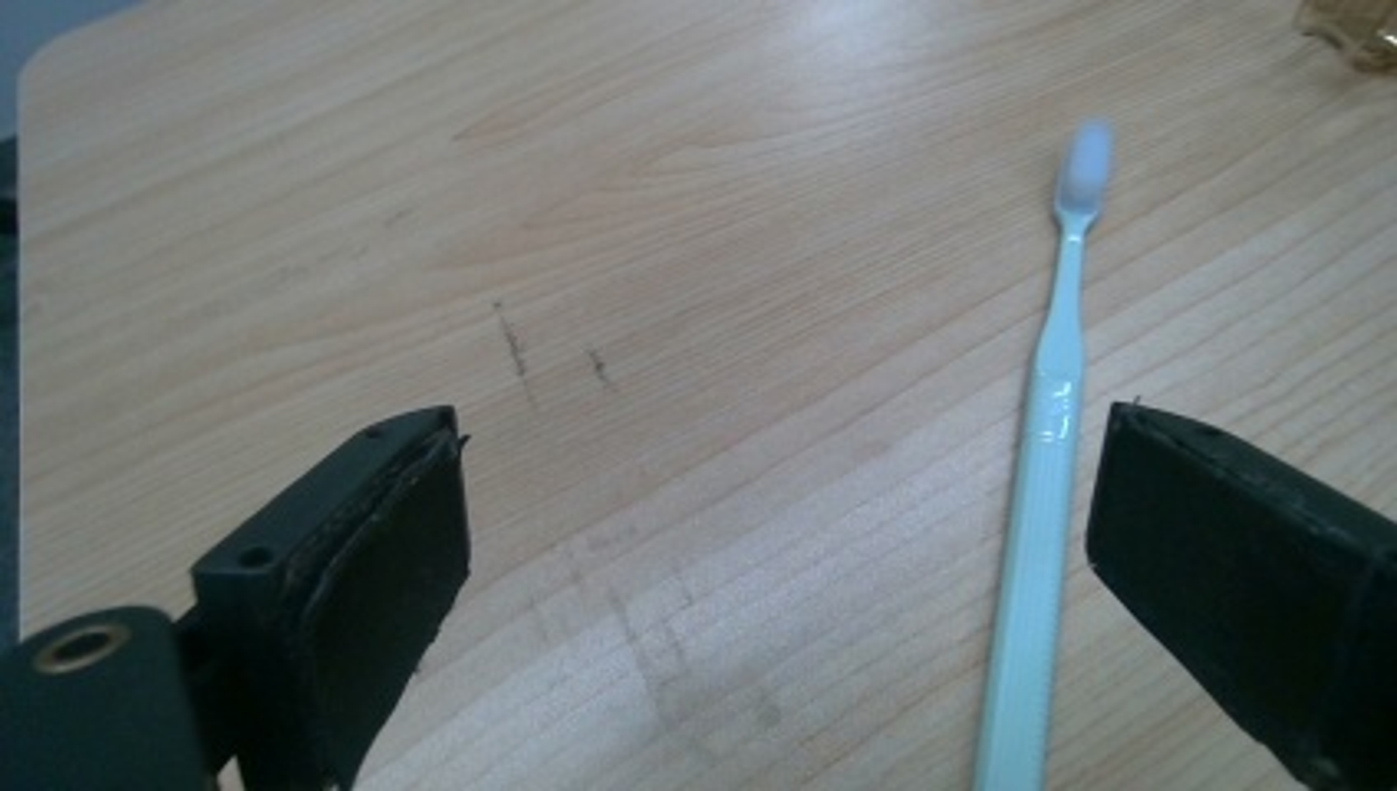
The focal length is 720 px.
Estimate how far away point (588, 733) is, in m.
0.16
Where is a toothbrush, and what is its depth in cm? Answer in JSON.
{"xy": [1042, 496], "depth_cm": 16.6}
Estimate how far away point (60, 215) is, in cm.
27.2
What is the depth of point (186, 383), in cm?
22.4
